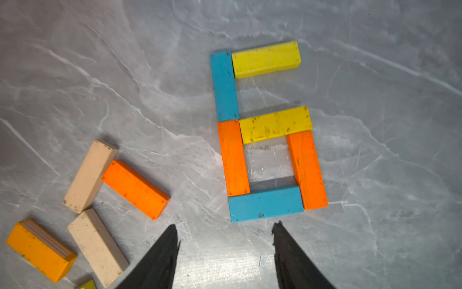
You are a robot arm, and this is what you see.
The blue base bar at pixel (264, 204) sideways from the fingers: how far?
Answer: 47 mm right.
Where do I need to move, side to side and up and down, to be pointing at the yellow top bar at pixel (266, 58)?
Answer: 52 mm right, 83 mm up.
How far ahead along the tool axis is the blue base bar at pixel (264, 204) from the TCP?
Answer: About 87 mm.
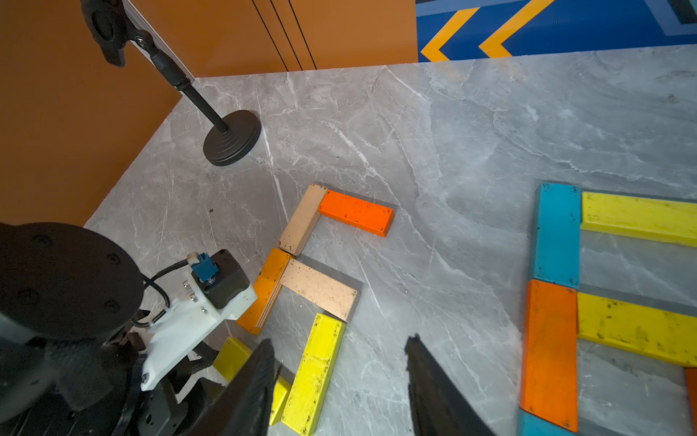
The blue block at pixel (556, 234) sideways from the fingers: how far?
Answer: 184 mm right.
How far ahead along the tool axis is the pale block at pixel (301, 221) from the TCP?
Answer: About 205 mm.
